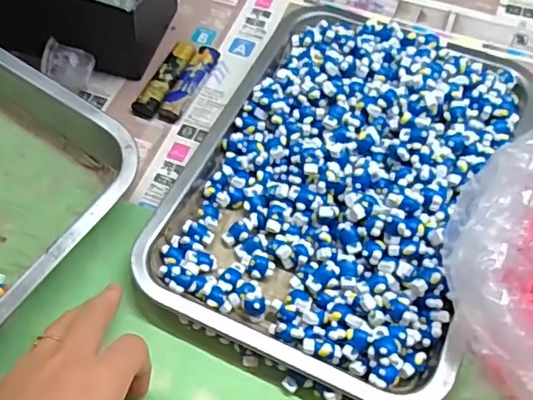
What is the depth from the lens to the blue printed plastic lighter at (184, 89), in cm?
46.7
